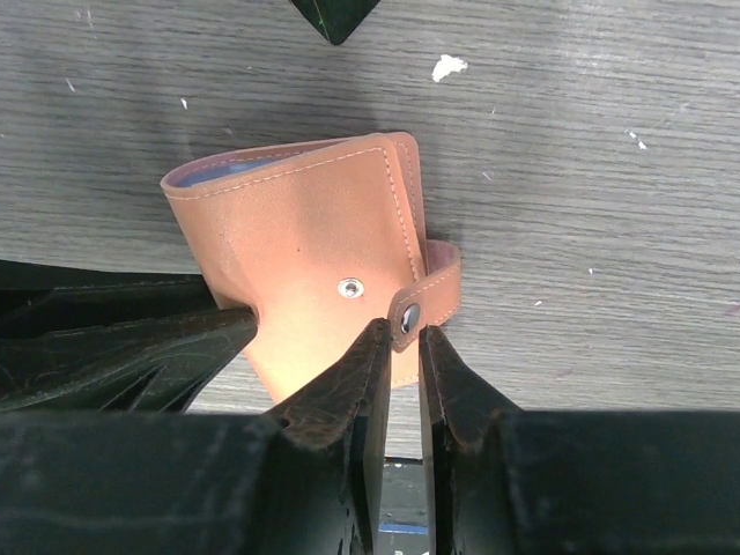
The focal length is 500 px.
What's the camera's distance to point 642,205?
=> 167 mm
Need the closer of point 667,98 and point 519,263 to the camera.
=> Point 667,98
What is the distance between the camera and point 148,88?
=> 162 mm
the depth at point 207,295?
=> 176 mm
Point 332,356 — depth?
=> 192 mm
